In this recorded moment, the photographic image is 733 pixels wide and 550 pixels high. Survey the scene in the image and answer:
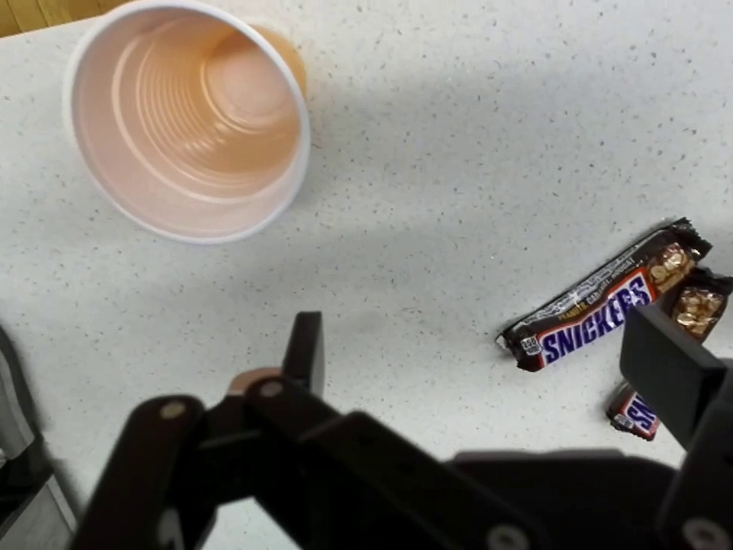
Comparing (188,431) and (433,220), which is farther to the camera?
(433,220)

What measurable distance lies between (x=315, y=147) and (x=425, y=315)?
0.442 feet

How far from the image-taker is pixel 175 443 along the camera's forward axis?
96 millimetres

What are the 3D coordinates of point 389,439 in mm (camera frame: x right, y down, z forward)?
(4, 27, 90)

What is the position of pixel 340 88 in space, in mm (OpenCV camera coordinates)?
(-14, -105, 313)

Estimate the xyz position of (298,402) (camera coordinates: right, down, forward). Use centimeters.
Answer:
(-1.3, 2.4, 10.7)

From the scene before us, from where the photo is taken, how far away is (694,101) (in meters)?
0.307

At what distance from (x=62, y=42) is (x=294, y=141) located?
138 mm

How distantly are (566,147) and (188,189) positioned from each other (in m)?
0.212

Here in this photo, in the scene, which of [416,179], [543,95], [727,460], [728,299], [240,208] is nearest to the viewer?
[727,460]

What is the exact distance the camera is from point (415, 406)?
0.418m

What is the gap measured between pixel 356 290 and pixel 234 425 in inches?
10.44

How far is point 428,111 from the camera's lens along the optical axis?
317 millimetres

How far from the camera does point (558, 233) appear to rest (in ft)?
1.141

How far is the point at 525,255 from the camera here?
35.6cm

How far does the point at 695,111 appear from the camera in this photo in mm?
310

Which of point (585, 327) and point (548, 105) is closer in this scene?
point (548, 105)

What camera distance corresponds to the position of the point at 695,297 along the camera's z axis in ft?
1.126

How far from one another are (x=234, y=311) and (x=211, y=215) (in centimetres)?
15.2

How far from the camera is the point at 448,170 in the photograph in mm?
332

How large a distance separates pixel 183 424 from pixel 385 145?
0.827ft

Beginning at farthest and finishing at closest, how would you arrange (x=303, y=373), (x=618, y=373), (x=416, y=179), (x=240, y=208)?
(x=618, y=373) > (x=416, y=179) > (x=240, y=208) > (x=303, y=373)
